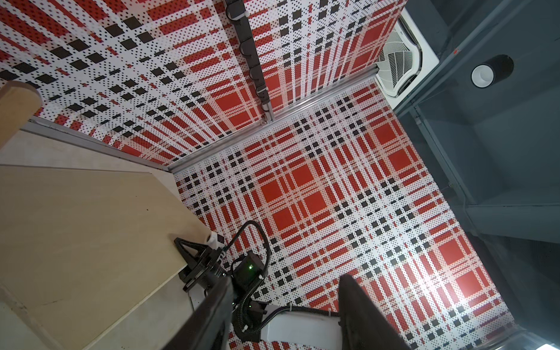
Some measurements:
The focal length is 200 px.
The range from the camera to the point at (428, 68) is 76.0 inches.
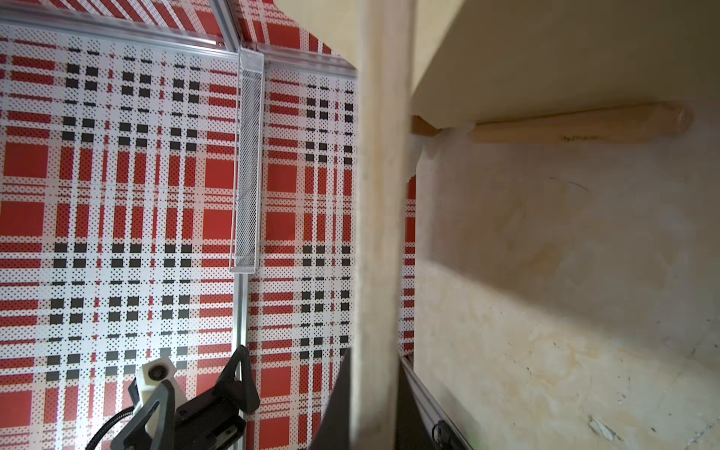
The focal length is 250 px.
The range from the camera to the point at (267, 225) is 24.7 inches.
